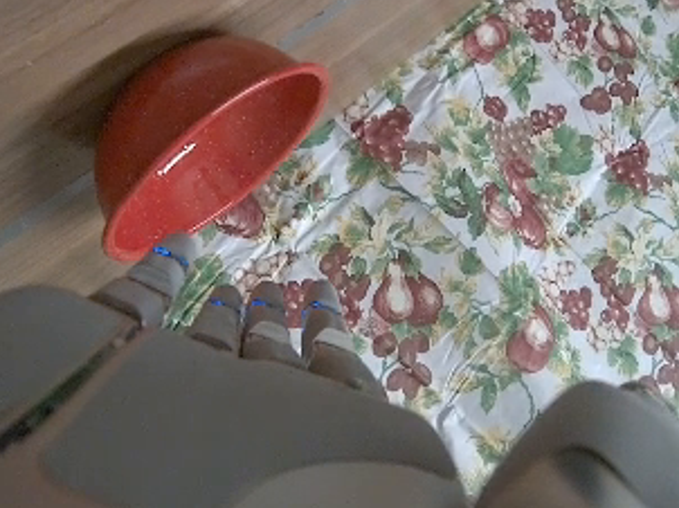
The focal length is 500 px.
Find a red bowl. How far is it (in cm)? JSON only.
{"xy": [216, 111], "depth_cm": 23.0}
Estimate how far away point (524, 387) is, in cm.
64.2
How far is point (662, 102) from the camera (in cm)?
85.5
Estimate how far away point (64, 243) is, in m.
0.358
